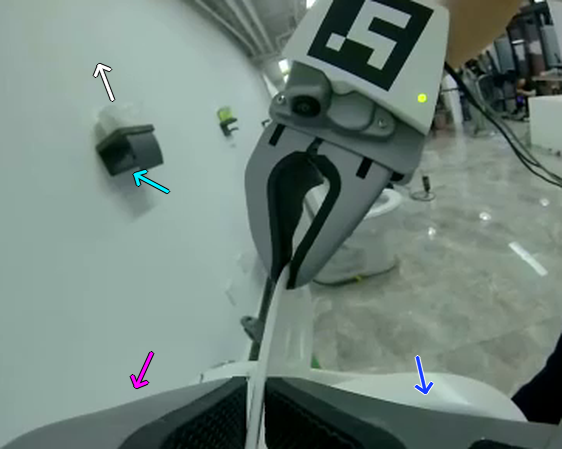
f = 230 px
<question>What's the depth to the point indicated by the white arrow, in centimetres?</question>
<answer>59.8 centimetres</answer>
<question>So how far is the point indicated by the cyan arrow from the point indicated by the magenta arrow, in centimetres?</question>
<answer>62.6 centimetres</answer>
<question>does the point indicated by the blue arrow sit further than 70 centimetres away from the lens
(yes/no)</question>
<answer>no</answer>
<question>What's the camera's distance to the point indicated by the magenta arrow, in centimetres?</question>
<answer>41.9 centimetres</answer>
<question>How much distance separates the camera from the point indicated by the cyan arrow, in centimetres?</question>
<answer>66.7 centimetres</answer>
